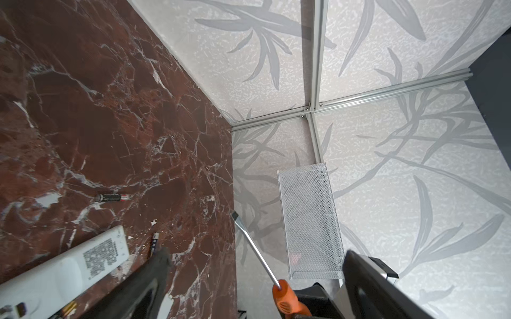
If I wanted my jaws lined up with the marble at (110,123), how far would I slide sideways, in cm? left 22.6 cm
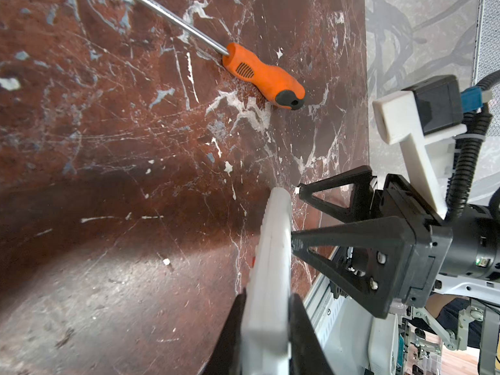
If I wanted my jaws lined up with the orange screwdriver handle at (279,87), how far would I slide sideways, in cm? right 1.3 cm
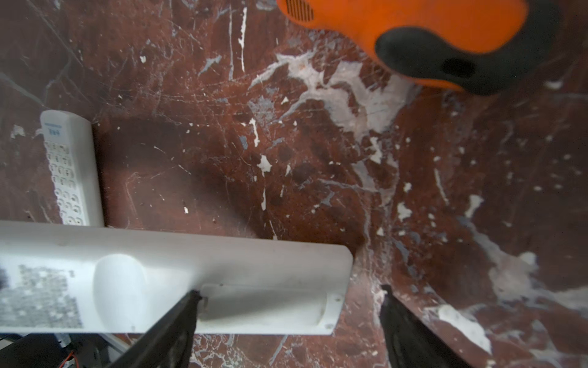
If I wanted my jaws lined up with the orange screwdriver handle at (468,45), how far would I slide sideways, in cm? right 5.8 cm
